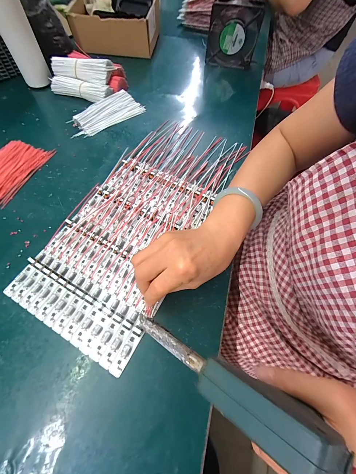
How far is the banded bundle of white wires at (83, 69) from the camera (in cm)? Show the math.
Opposite edges: (51, 66), (115, 69)
Real size ≈ 14.9 cm
Size in the image = √((115 − 51)² + (69 − 66)²) = 64 px
Focal length ≈ 210 px
Distance from the camera = focal length × real size ÷ size in the image = 210 × 14.9 ÷ 64 = 48.9 cm
